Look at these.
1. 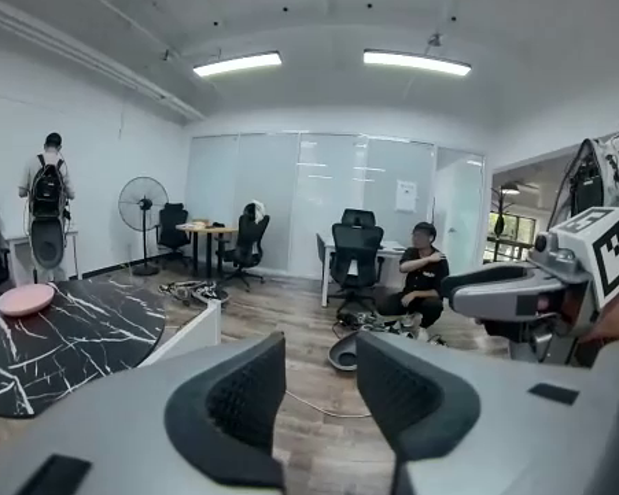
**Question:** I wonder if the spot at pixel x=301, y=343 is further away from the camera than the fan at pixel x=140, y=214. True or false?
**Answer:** False

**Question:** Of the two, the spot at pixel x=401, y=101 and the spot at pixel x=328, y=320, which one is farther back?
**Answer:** Looks like the spot at pixel x=401, y=101.

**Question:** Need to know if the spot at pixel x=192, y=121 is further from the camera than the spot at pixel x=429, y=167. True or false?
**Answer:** True

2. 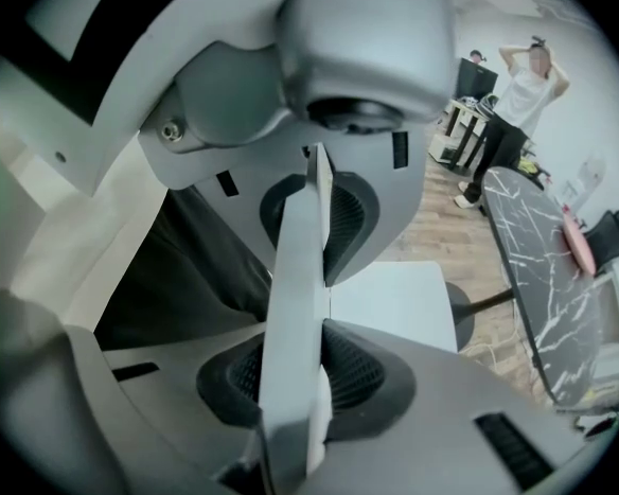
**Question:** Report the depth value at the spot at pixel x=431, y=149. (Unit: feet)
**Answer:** Close to 5 feet.

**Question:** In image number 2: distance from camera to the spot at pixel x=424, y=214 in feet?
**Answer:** It's roughly 4 feet from the lens.

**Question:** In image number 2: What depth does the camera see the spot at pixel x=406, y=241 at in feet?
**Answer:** Maybe 3 feet.

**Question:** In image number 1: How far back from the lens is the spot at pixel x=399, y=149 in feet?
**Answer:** I'd say 9 feet.

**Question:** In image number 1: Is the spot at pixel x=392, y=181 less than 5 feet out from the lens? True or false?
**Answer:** False

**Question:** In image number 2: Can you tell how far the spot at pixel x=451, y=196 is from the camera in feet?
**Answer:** I'd say 4 feet.

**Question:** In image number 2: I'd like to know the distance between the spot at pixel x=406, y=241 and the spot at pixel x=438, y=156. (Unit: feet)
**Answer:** Around 5 feet.

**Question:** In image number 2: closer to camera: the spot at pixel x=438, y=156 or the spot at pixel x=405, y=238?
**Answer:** The spot at pixel x=405, y=238, it seems.

